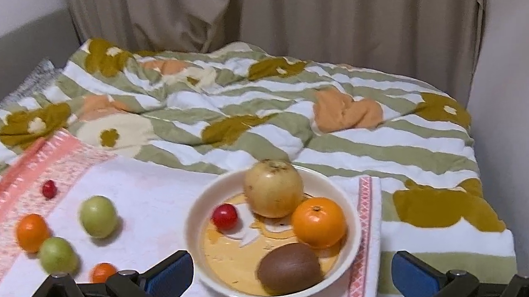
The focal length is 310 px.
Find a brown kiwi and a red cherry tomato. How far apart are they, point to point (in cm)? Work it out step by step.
Brown kiwi: at (289, 268), depth: about 28.6 cm
Red cherry tomato: at (224, 216), depth: about 35.5 cm
Offset across the image: about 8.5 cm
Depth offset = 35.5 - 28.6 = 6.9 cm
Total distance = sqrt(offset across the image^2 + depth offset^2) = sqrt(8.5^2 + 6.9^2) = 10.9 cm
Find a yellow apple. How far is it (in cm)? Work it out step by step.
Position in the image: (273, 188)
Edges: (243, 189), (303, 189)
Size in the image = 303 - 243 = 60 px
Actual size: about 7.0 cm
Distance from the camera = focal length * actual size / size in the image = 310 * 7.0 / 60 = 36.2 cm
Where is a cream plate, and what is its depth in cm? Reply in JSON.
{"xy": [202, 215], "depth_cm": 36.8}
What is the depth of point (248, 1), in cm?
124.6
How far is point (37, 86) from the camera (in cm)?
108.0
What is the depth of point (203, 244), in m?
0.348
